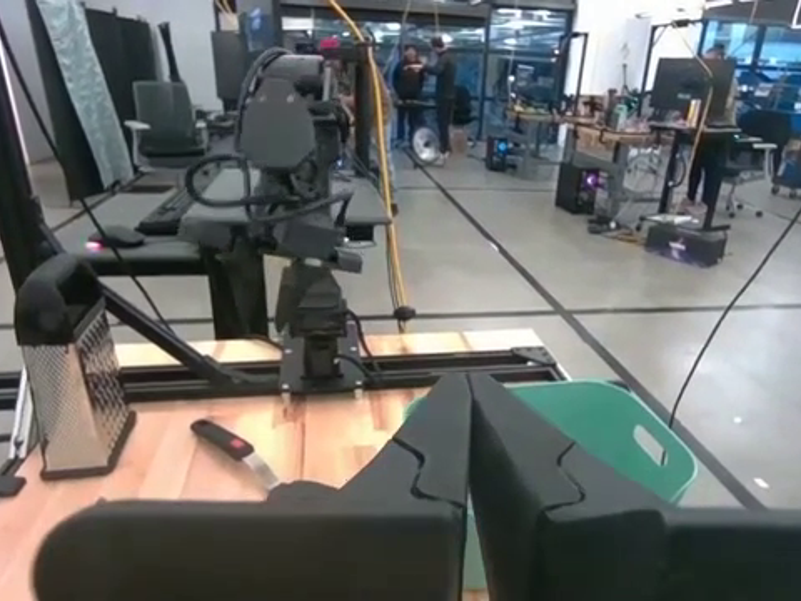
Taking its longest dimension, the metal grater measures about 257 millimeters.
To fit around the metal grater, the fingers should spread 103 millimeters.
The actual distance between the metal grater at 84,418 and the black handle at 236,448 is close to 171 millimeters.
